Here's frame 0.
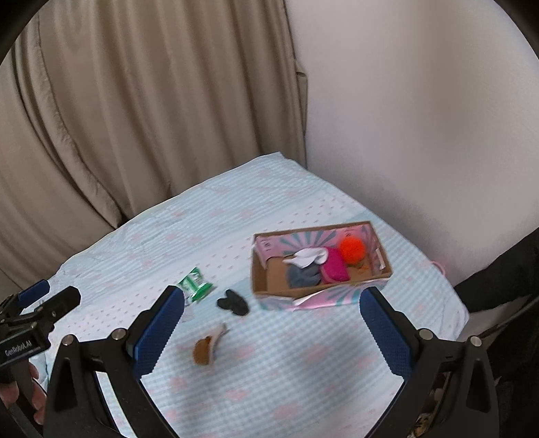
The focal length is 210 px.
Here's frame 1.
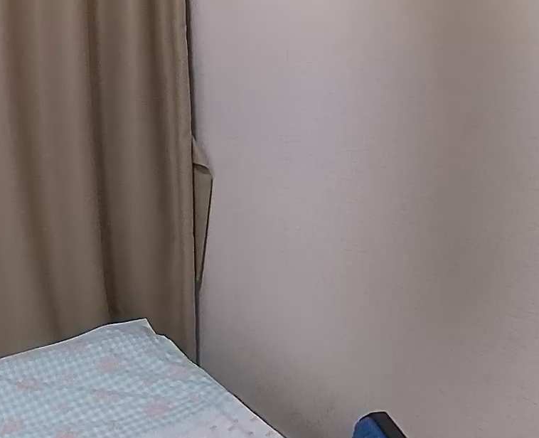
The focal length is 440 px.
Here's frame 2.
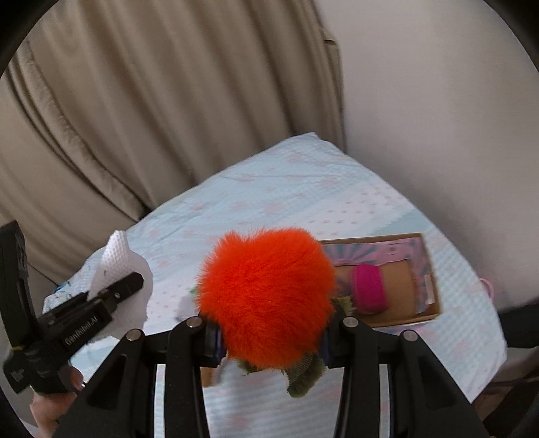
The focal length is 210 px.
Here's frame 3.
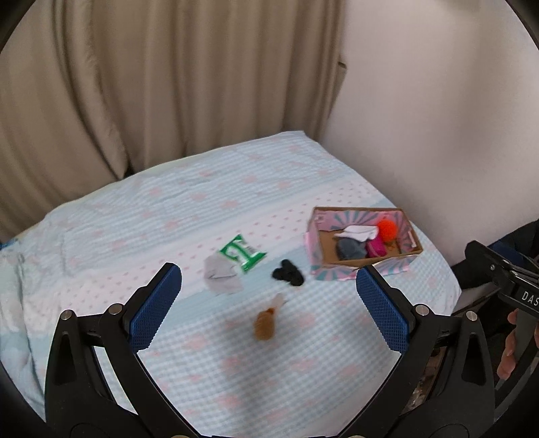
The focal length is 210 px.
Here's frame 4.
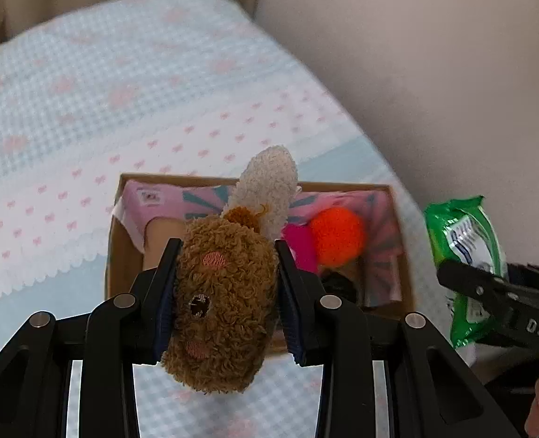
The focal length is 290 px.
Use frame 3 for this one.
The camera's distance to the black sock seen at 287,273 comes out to 51.5 cm.
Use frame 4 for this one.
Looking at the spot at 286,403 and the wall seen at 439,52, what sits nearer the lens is the spot at 286,403.
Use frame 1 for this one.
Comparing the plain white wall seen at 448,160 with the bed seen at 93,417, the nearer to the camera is the plain white wall.
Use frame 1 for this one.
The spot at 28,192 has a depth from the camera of 86.7 cm.
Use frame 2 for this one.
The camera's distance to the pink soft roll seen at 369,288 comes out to 34.7 cm.
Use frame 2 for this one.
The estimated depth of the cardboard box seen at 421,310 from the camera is 29.4 cm.
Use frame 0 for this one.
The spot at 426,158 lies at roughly 49.8 cm from the camera.
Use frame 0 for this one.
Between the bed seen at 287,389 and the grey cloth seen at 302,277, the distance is 26.1 cm.
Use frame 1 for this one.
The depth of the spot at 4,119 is 76.4 cm.
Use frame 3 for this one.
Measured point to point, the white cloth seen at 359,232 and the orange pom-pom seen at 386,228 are 11.0 cm apart.
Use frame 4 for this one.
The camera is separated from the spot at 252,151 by 41.0 cm.
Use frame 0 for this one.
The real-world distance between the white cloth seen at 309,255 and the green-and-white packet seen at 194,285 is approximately 32.2 cm.
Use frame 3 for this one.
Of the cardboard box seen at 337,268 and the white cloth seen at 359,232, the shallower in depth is the cardboard box.
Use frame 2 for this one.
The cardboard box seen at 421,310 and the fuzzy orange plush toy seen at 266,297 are 38.0 cm apart.
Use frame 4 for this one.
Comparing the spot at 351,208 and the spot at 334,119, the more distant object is the spot at 334,119.
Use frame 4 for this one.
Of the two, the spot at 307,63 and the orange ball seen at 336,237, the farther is the spot at 307,63.
